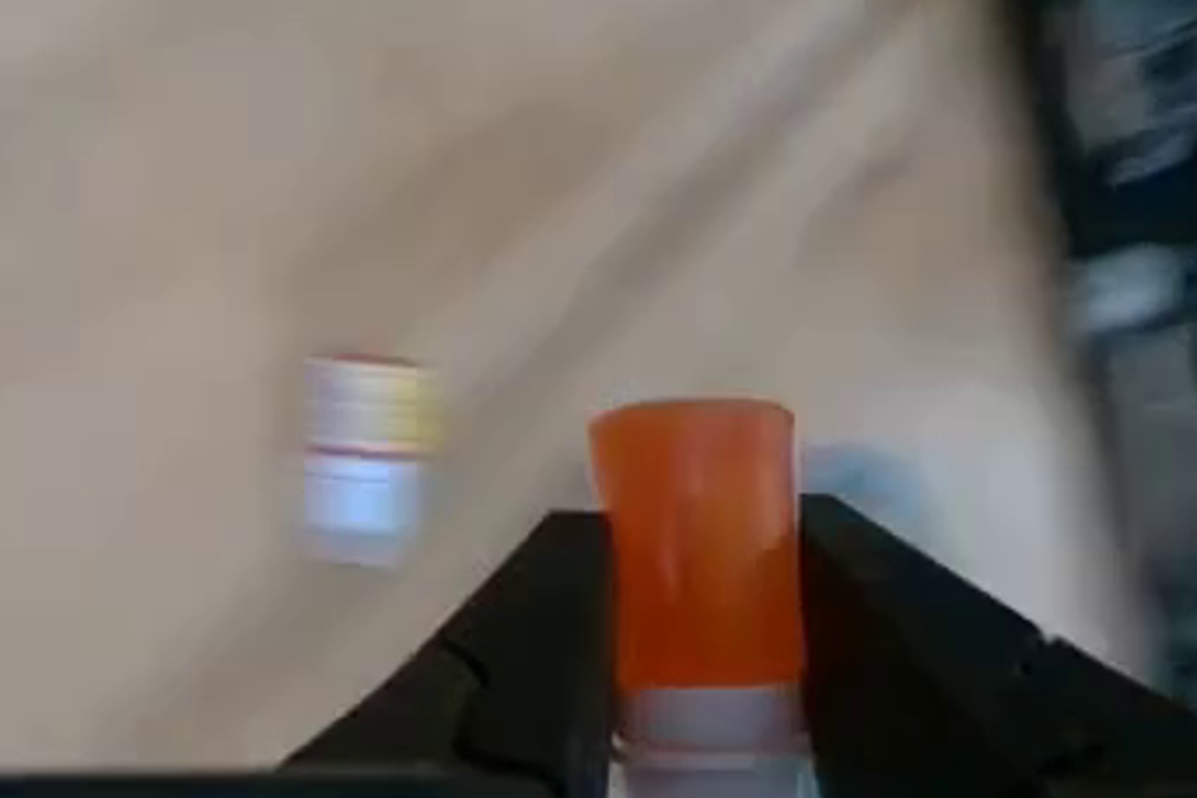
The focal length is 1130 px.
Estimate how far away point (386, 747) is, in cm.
6.0
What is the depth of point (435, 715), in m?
0.064
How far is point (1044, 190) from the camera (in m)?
0.634
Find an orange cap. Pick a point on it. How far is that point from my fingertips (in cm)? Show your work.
Where the fingertips would meet: pixel (701, 536), depth: about 10.9 cm
Orange cap: pixel (691, 456), depth: about 9.4 cm
Ahead = object depth - fingertip depth = 9.4 - 10.9 = -1.5 cm
Right of the fingertips: about -0.2 cm
Down from the fingertips: about -0.9 cm
Total distance = sqrt(ahead^2 + right^2 + down^2) = sqrt((-1.5)^2 + (-0.2)^2 + (-0.9)^2) = 1.8 cm
